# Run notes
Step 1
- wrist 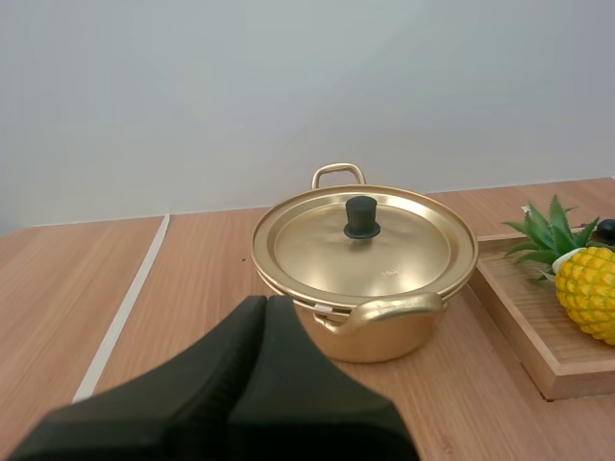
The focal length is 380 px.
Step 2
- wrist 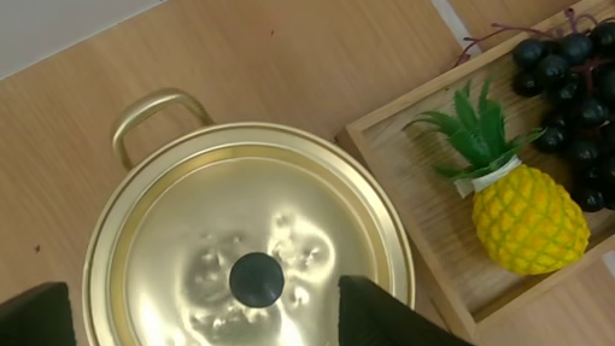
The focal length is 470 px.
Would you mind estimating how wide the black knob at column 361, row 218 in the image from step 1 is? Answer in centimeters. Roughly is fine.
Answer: 2 centimeters.
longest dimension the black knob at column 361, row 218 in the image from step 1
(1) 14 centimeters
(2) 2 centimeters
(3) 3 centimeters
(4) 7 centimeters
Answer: 3
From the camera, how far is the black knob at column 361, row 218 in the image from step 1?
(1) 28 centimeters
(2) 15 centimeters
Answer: 1
